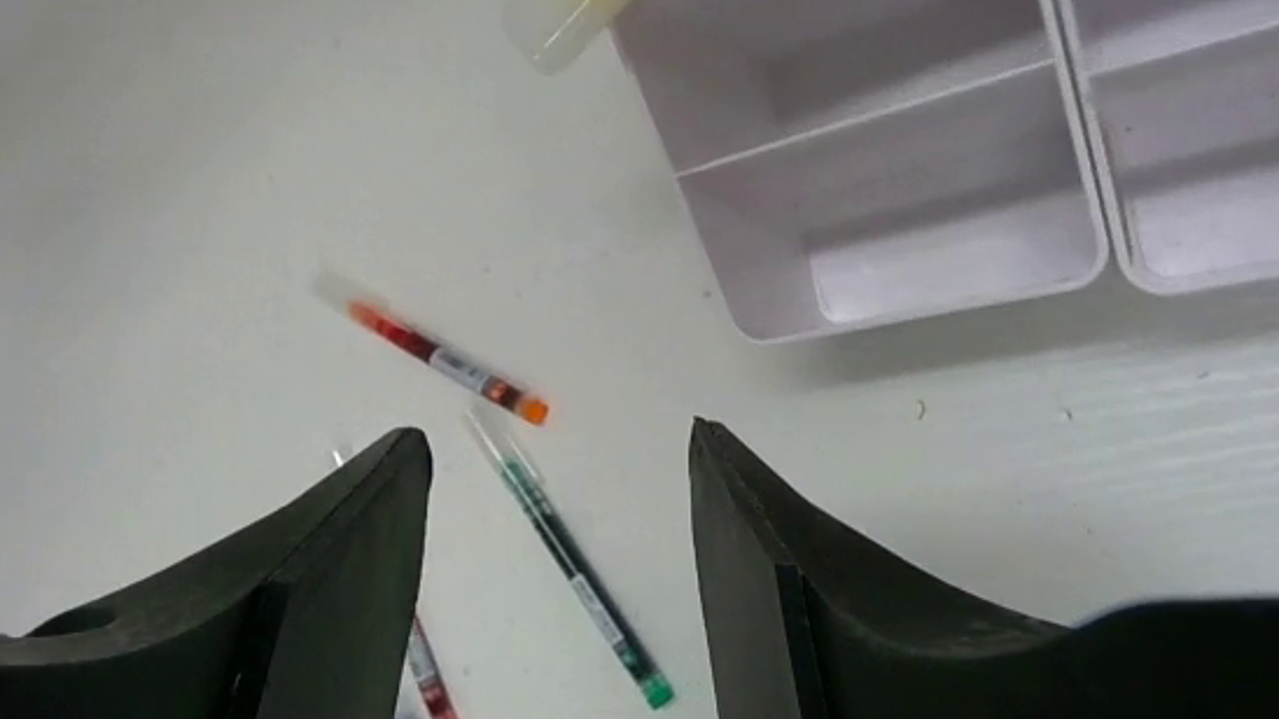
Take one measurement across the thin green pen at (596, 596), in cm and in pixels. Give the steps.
Actual span ≈ 13.8 cm
Edge pixels: (478, 412), (664, 703)
Span in the image = √((664 − 478)² + (703 − 412)²) = 345 px
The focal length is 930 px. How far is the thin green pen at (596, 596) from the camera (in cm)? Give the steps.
Depth = focal length × actual span ÷ span in the image = 930 × 13.8 ÷ 345 = 37.2 cm
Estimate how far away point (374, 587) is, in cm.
11.1
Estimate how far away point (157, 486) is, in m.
0.52
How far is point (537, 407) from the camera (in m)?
0.37
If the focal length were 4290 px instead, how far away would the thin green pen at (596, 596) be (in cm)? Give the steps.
Depth = focal length × actual span ÷ span in the image = 4290 × 13.8 ÷ 345 = 171.6 cm
